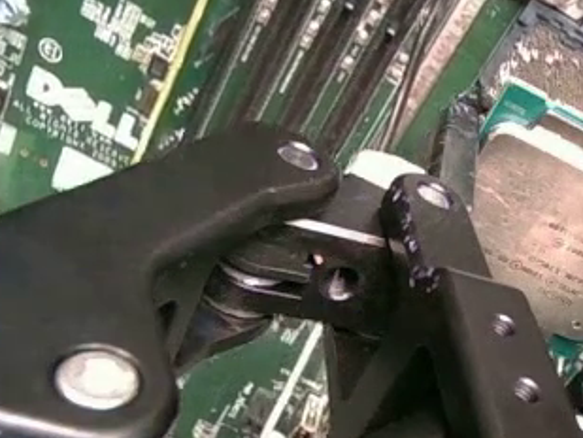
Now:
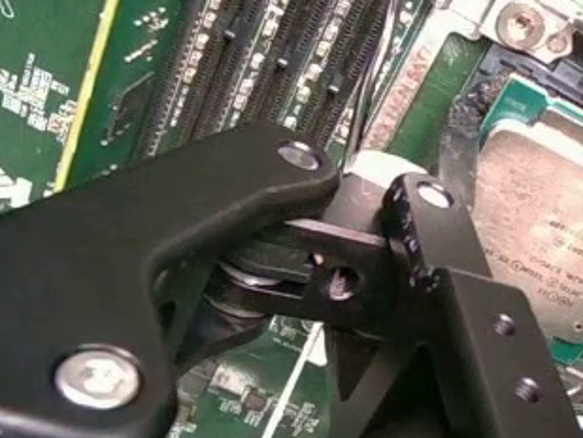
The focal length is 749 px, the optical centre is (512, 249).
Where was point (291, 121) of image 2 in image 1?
[349, 62]
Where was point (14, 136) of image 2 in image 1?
[101, 63]
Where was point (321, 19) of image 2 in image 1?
out of view
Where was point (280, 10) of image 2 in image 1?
out of view
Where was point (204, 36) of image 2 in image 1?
out of view
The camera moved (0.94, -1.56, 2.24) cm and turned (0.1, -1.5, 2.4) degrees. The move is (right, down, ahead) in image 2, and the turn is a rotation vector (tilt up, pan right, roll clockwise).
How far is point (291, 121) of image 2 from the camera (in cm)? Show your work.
Same point in image 1: (349, 62)
Lens distortion: small
Without the rotation = (349, 62) rotated by (-0.1, 1.5, -2.4) degrees = (362, 71)
Shift in x = 362 - 291 = 71 px
Pixels from centre = 362 - 512 = -150 px
Depth = (focal length * move right - pixels from centre * move ahead) / shift = (749 * 0.94 - (-150) * 2.24) / 71 = (704.06 - (-336)) / 71 = 1040.06 / 71 = 14.6 cm
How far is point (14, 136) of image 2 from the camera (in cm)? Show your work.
Same point in image 1: (101, 63)
Lens distortion: too large to triangulate
Estimated depth ~ 14.9 cm
